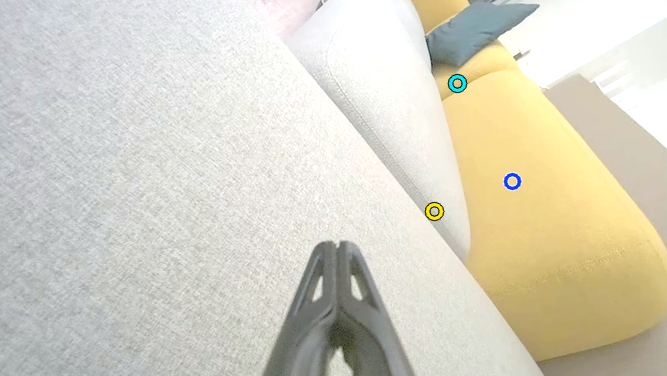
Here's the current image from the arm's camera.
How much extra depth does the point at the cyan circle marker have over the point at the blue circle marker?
around 28.3 inches
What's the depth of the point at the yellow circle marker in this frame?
around 28.8 inches
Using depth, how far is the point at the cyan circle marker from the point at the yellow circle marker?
around 45.2 inches
